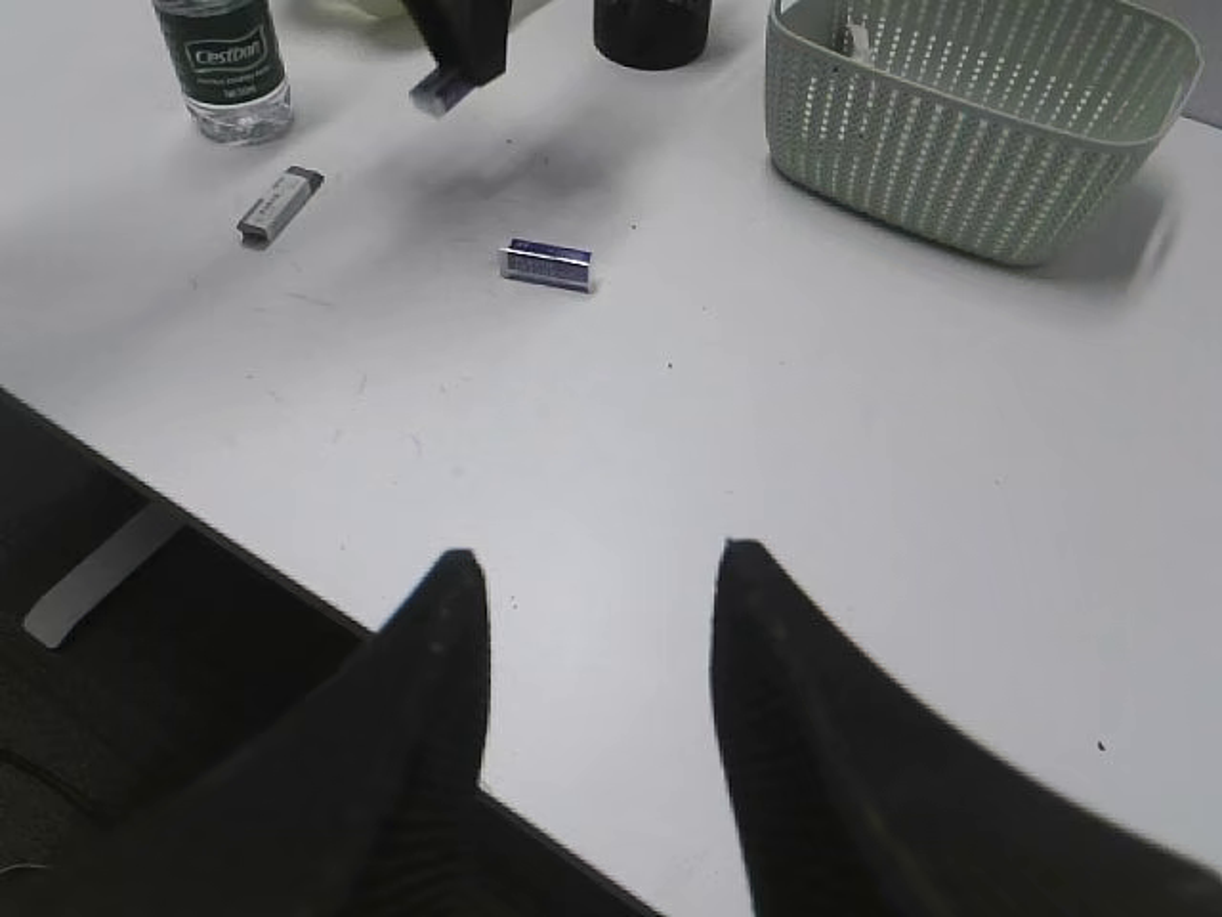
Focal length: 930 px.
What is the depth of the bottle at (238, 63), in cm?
50.6
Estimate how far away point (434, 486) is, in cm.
40.1
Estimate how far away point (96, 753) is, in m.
1.006
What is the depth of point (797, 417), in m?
0.428
